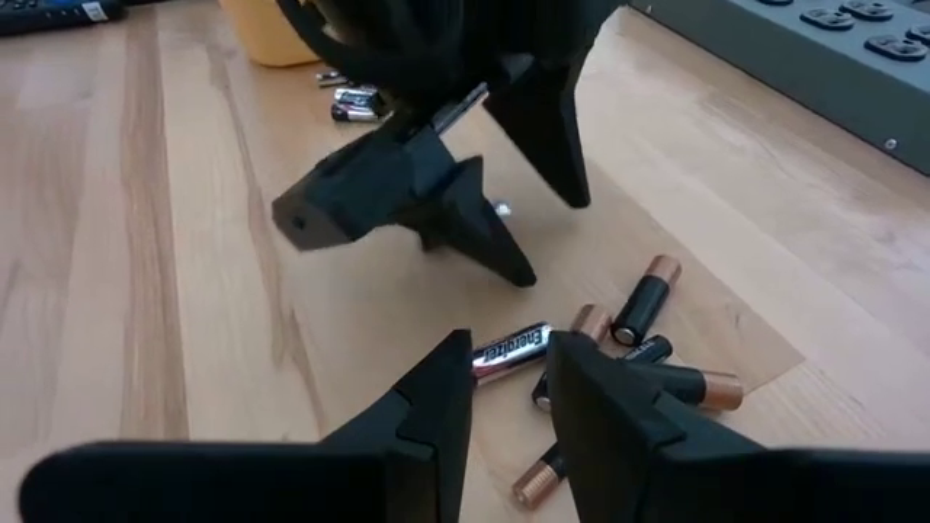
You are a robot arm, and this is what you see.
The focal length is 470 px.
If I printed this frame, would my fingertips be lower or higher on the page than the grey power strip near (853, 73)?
In the frame, the fingertips appear lower than the grey power strip near (853, 73).
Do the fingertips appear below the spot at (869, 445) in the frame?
No.
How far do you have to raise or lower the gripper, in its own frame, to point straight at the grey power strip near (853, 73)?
Shift 2.6 in up.
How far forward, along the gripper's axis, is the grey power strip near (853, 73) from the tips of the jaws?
About 8.8 in, forward only.
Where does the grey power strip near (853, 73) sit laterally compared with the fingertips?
Probably 9.1 in to the right.
